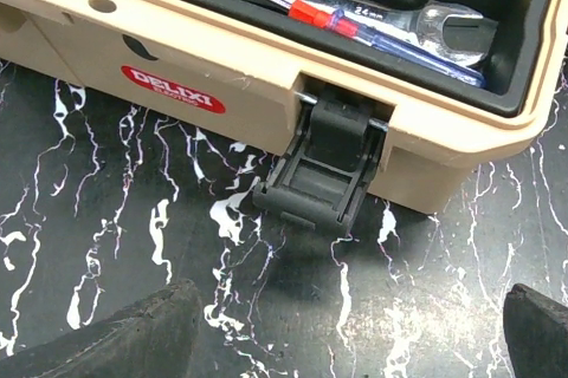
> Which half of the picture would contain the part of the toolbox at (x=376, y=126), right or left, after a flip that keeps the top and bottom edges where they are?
Left.
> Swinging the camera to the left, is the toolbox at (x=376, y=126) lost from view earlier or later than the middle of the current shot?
Earlier.
